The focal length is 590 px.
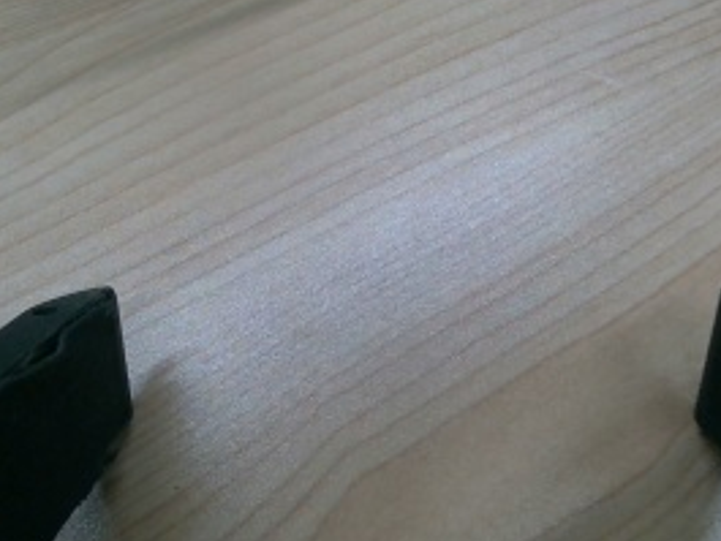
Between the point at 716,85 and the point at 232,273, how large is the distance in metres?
0.112

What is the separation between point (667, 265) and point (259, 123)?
8.5 centimetres

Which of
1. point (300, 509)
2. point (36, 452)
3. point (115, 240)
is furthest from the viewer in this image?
point (115, 240)

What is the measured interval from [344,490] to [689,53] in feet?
0.400

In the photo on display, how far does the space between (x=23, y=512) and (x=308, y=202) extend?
0.071m

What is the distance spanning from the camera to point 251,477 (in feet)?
0.302

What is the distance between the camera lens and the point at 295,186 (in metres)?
0.117

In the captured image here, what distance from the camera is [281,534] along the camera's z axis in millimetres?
88

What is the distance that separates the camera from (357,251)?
111mm

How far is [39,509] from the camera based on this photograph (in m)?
0.066

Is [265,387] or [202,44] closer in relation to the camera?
[265,387]

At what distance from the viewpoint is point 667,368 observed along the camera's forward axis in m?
0.101

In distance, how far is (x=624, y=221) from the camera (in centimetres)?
11.4

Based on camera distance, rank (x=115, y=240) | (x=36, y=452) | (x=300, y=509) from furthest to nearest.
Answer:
1. (x=115, y=240)
2. (x=300, y=509)
3. (x=36, y=452)

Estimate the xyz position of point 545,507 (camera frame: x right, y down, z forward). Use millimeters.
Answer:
(28, 36, 90)

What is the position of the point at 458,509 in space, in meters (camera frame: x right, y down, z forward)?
(0.015, 0.037, 0.090)

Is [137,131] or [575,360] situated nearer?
[575,360]

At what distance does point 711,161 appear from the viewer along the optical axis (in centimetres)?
12.1

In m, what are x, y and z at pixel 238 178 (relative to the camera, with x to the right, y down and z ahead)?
(-0.025, -0.018, 0.118)

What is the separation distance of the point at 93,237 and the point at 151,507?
51 millimetres

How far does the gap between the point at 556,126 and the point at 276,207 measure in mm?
61

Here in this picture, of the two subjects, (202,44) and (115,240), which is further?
(202,44)

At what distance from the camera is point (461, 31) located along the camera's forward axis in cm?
13.7
